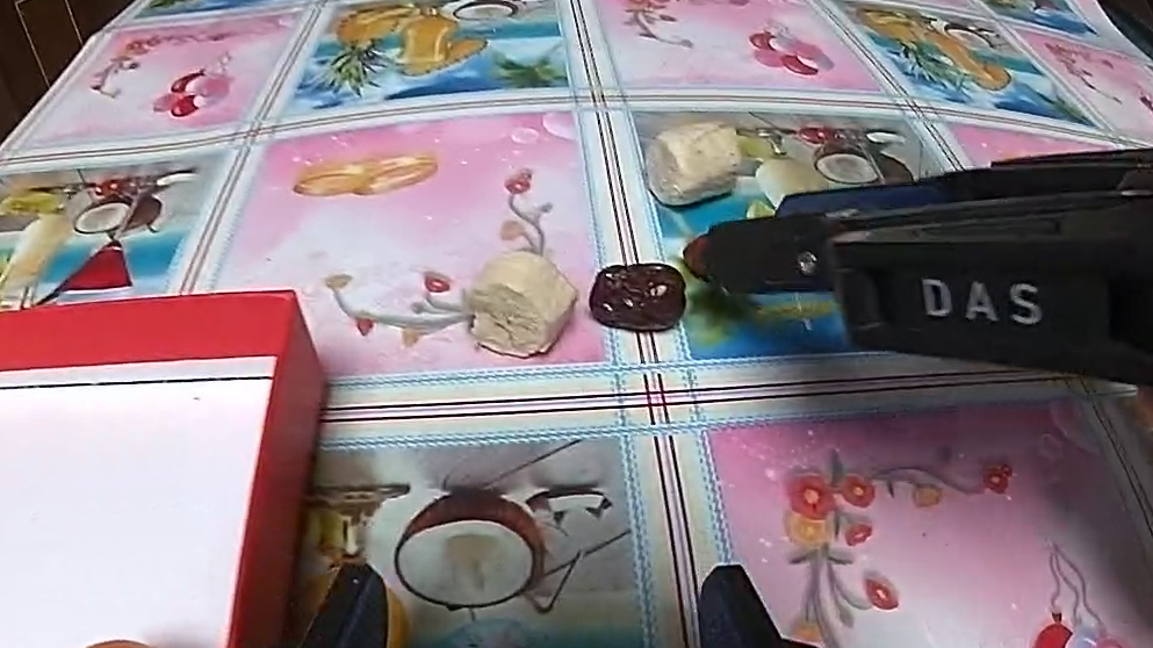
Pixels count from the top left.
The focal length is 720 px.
Work out how far the beige chunk seen at (521, 297) is from the camera's viewpoint.
Options: 17.5 inches | 4.5 inches | 11.1 inches | 7.0 inches

7.0 inches

Work out how far the dark wrinkled date seen at (638, 297) is from the camera's viewpoint.
Options: 4.6 inches | 7.4 inches

7.4 inches

Find the true width of the beige chunk seen at (521, 297).
Options: 0.4 inches | 1.0 inches

1.0 inches

